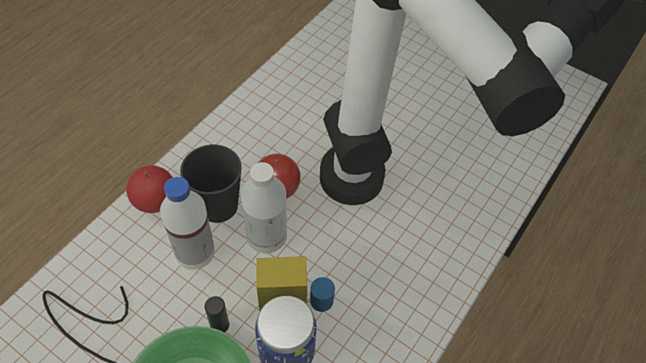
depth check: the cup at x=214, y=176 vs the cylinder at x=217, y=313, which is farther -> Looks like the cup.
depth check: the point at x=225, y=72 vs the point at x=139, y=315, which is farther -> Looks like the point at x=225, y=72.
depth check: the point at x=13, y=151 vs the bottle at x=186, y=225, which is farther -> Looks like the point at x=13, y=151.
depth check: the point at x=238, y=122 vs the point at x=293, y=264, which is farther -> Looks like the point at x=238, y=122.
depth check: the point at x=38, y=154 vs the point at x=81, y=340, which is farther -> Looks like the point at x=38, y=154.
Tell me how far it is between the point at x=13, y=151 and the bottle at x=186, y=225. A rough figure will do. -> Straight line: 1285 mm.
